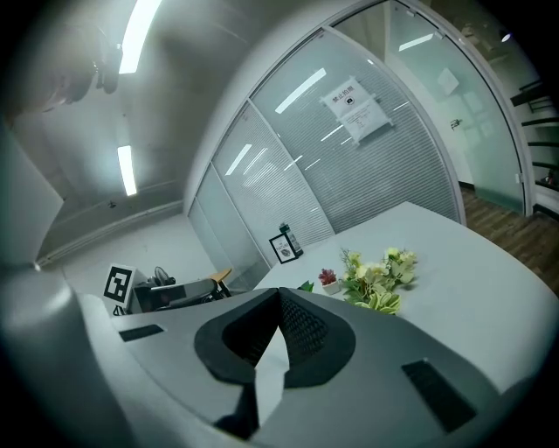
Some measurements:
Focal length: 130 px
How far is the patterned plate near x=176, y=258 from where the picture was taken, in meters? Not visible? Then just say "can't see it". can't see it
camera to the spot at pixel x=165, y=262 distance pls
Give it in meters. 2.67 m
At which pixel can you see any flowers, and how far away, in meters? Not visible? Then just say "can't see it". x=378, y=279, 0.25 m
